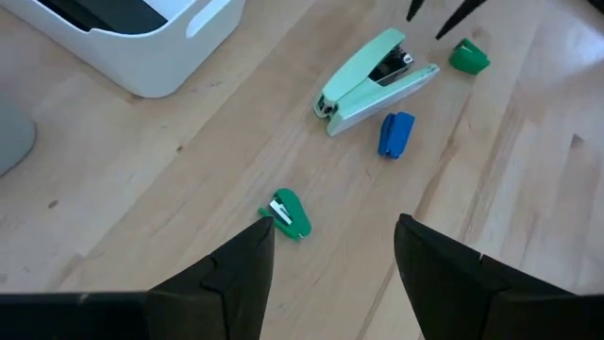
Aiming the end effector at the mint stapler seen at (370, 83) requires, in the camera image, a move up.
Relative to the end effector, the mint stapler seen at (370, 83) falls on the right.
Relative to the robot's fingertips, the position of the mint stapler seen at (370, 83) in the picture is higher.
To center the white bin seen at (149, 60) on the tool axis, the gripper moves 103 millimeters to the left and 57 millimeters up.
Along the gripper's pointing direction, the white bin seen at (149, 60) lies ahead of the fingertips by 96 millimeters.
